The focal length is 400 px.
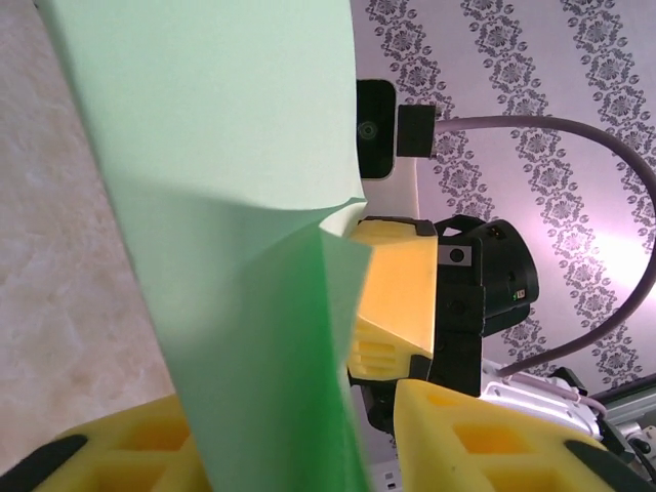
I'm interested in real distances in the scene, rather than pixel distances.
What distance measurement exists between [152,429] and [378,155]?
0.12m

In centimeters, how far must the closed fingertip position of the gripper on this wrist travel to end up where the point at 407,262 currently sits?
3.7

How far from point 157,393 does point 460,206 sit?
521mm

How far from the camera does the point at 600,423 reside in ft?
1.21

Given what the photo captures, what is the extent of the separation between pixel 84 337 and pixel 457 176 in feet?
1.86

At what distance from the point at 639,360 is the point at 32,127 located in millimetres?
959

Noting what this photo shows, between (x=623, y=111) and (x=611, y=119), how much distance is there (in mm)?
22

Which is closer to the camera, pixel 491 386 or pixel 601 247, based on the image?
pixel 491 386

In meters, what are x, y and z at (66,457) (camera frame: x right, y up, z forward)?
(-0.037, -0.030, 0.058)

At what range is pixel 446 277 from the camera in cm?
15.4

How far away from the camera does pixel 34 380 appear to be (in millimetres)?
335

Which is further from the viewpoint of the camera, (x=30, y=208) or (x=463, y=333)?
(x=30, y=208)

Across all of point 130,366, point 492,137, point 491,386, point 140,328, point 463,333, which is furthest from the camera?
point 492,137

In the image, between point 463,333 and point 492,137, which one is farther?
point 492,137

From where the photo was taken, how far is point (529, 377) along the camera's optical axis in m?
0.34

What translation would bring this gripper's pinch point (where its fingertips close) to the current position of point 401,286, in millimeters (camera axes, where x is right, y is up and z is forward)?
(18, 26, 1)

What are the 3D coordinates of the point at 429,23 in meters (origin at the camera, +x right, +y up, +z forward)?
(0.171, 0.356, 0.628)

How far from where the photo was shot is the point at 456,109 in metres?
0.64

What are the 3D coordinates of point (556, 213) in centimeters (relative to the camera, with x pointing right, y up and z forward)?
(38.3, 5.9, 65.4)

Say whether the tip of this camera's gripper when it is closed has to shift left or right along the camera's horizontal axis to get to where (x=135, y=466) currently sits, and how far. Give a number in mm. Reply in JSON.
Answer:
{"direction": "left", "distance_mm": 28}

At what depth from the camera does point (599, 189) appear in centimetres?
64.6

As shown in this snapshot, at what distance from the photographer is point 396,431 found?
9.2 centimetres

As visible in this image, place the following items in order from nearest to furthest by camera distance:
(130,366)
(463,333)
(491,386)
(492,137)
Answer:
(463,333), (491,386), (130,366), (492,137)

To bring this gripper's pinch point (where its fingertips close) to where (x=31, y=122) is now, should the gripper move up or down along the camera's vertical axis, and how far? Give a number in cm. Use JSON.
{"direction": "up", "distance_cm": 18.1}

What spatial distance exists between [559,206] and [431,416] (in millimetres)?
695

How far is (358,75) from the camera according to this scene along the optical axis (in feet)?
2.10

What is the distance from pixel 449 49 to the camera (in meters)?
0.63
